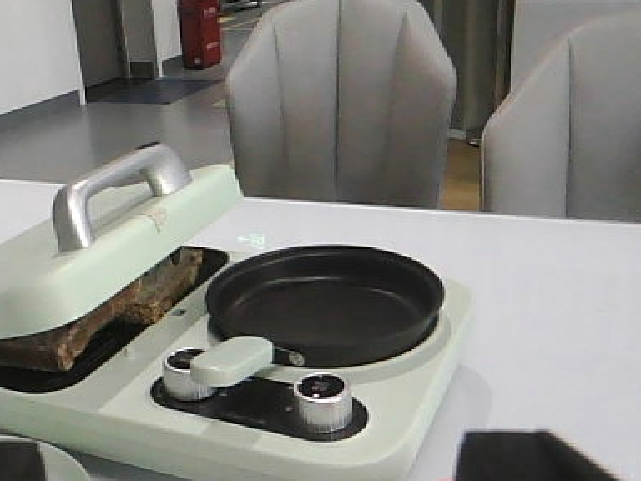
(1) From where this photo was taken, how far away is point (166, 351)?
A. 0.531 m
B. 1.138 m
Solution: A
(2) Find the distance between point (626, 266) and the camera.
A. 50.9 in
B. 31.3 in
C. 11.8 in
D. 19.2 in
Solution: B
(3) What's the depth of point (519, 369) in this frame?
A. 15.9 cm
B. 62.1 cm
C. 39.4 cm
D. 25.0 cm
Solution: B
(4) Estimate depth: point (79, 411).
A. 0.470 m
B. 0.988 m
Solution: A
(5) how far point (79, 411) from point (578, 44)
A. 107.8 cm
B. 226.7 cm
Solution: A
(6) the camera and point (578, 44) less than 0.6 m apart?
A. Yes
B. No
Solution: B
